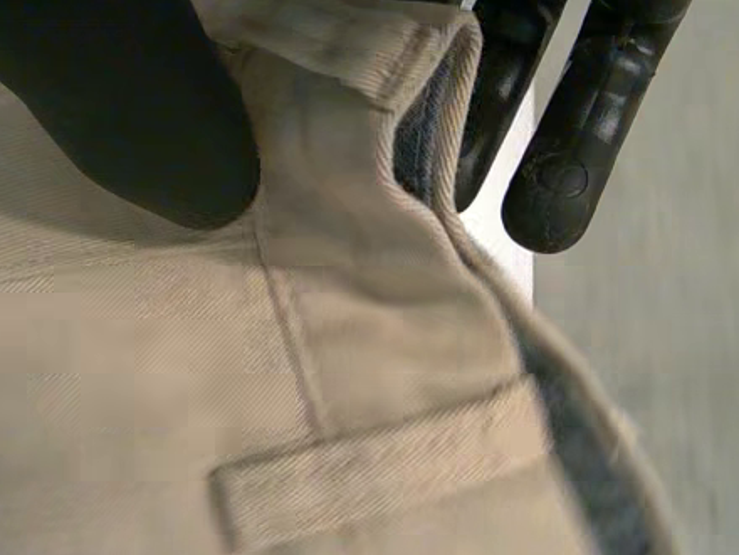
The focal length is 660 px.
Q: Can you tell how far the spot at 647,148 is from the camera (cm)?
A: The camera is separated from the spot at 647,148 by 77.8 centimetres.
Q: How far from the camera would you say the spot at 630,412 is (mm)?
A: The distance between the lens and the spot at 630,412 is 687 millimetres.
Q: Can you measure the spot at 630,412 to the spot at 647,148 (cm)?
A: The 3D distance between the spot at 630,412 and the spot at 647,148 comes to 30.7 centimetres.
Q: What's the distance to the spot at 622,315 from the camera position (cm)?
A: The camera sees the spot at 622,315 at a depth of 72.6 centimetres.
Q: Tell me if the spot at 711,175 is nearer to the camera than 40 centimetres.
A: No
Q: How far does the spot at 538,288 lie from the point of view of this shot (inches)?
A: From where the picture was taken, the spot at 538,288 is about 30.8 inches away.
